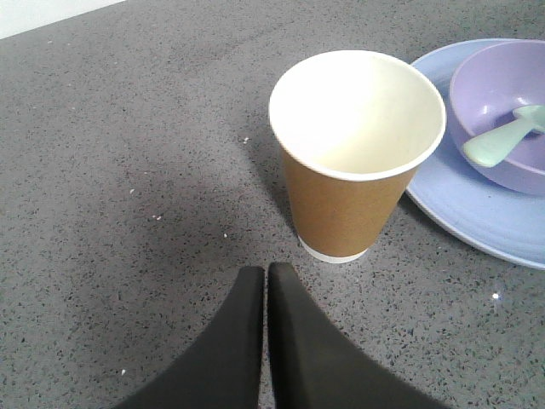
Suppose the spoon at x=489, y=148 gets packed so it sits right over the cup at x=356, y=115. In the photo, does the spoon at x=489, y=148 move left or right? left
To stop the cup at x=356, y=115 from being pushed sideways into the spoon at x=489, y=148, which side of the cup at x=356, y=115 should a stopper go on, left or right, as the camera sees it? right
